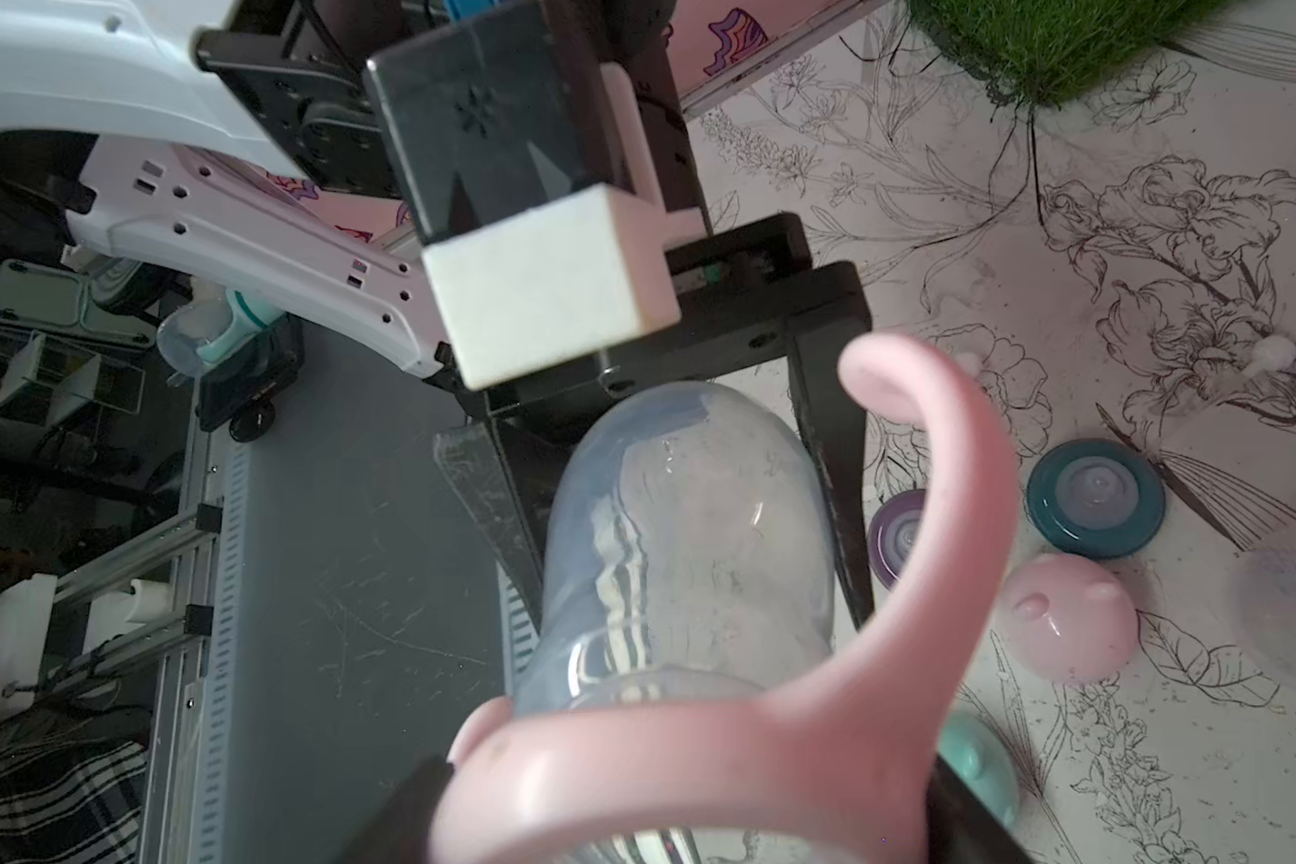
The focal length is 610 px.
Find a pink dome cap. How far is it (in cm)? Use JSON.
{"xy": [1071, 617], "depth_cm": 31.9}
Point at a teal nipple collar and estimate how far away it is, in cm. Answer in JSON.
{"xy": [1093, 497], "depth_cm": 34.5}
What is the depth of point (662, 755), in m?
0.065
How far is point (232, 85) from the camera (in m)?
0.194
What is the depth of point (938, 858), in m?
0.082
